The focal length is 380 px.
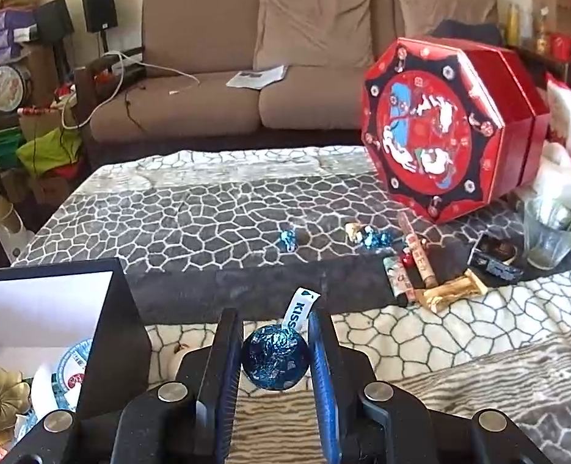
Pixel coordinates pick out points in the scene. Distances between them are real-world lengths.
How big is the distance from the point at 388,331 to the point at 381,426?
321 millimetres

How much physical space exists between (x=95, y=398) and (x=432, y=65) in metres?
0.502

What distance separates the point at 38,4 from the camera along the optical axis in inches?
57.67

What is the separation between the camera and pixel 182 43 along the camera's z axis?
1.521m

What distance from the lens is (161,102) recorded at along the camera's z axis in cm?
118.1

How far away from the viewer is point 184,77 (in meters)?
1.429

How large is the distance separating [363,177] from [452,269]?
10.54 inches

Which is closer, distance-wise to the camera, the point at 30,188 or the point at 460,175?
the point at 460,175

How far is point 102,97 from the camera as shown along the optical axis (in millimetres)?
1229

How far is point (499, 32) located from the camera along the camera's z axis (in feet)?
4.605

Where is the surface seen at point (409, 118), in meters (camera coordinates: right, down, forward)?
(0.178, -0.161, 0.500)

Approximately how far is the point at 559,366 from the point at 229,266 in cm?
41.1

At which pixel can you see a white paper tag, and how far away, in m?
[299,308], 0.112 m

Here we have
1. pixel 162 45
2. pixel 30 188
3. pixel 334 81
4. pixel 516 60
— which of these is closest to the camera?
pixel 516 60

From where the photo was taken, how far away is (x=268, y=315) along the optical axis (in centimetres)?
40.1

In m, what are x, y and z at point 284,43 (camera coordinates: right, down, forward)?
(0.000, -0.799, 1.454)

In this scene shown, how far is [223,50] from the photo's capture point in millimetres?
1511

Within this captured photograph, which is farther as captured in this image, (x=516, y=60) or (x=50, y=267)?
(x=516, y=60)
